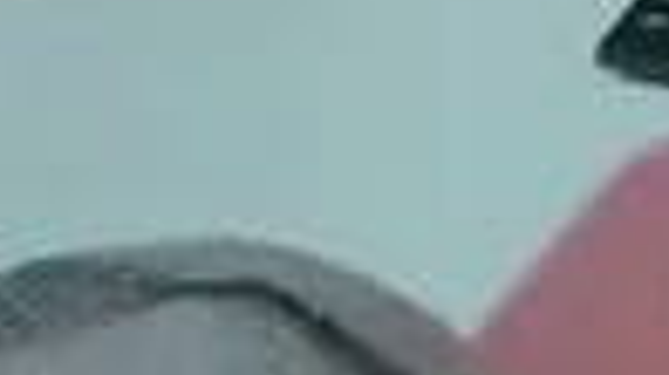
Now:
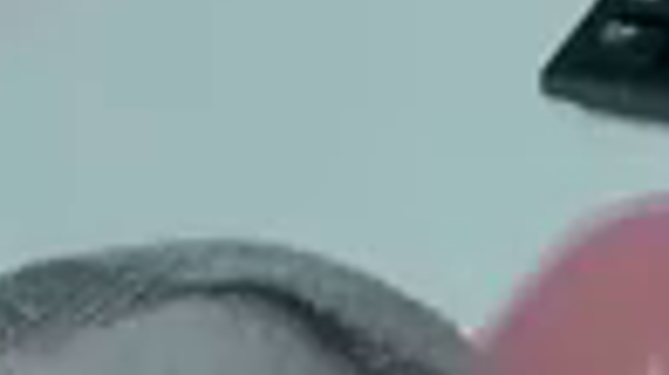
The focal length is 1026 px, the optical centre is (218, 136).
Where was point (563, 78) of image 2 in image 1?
[612, 50]
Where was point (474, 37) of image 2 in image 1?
[530, 25]
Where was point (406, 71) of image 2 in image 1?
[478, 47]
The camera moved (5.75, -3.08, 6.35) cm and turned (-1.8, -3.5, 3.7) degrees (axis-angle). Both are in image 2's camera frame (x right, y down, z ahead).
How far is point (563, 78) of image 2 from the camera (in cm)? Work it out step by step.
Same point in image 1: (612, 50)
Lens distortion: too large to triangulate
Estimated depth ≈ 23.6 cm
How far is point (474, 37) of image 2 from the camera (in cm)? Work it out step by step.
Same point in image 1: (530, 25)
Lens distortion: too large to triangulate
Estimated depth ≈ 28.7 cm
